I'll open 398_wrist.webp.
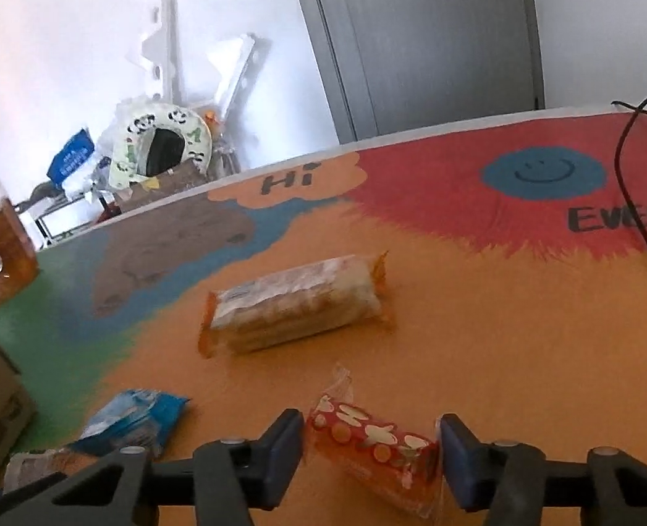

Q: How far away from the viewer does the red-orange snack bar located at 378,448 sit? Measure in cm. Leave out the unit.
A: 11.9
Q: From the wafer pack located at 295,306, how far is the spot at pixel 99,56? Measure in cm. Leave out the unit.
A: 195.6
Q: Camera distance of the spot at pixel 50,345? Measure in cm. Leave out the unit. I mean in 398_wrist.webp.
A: 31.9
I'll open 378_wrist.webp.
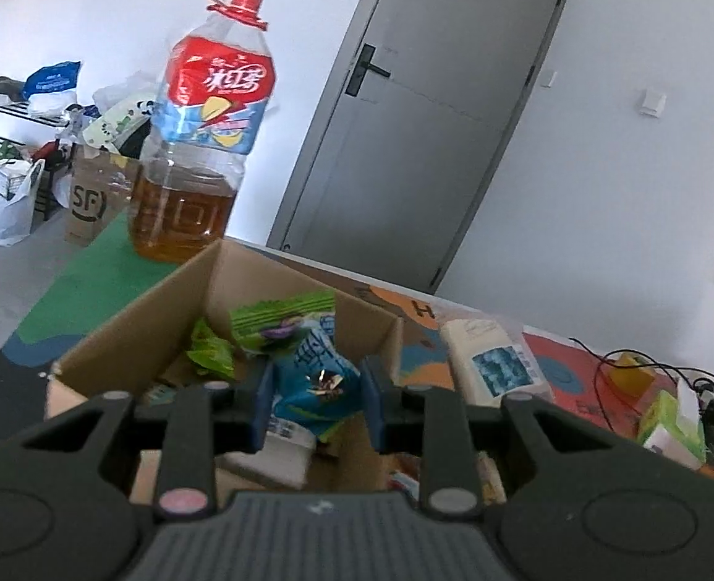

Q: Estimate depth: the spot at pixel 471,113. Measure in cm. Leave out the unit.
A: 195.3
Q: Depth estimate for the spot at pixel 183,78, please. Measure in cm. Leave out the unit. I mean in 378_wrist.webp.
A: 37.9
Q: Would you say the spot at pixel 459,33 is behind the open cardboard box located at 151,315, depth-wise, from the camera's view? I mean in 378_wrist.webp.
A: yes
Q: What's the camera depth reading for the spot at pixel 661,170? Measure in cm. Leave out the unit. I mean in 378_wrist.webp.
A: 112.4
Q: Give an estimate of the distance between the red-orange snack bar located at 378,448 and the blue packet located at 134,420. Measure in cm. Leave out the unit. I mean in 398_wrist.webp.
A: 11.7
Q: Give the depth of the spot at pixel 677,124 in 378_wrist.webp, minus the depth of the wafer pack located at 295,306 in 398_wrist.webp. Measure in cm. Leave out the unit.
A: 84.1
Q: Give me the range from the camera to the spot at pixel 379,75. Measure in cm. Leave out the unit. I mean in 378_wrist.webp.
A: 181.4
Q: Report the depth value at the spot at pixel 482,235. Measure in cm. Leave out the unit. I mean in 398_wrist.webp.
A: 26.9
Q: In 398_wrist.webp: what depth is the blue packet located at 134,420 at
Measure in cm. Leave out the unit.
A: 18.1
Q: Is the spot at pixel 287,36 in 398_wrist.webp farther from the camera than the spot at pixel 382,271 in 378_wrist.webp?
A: no
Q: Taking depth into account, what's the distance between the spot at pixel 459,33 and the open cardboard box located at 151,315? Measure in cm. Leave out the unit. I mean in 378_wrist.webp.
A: 197.1
